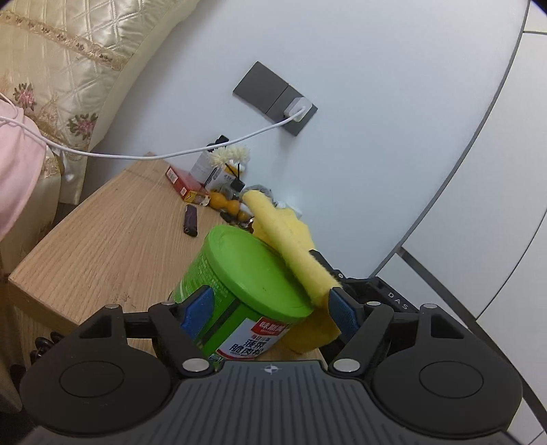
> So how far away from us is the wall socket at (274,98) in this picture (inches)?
18.4 in
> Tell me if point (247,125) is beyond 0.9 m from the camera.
no
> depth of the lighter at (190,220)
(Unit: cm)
32.7 cm
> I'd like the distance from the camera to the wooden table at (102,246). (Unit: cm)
18.6 cm
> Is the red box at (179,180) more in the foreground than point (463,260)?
yes
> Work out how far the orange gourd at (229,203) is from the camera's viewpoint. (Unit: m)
0.437 m
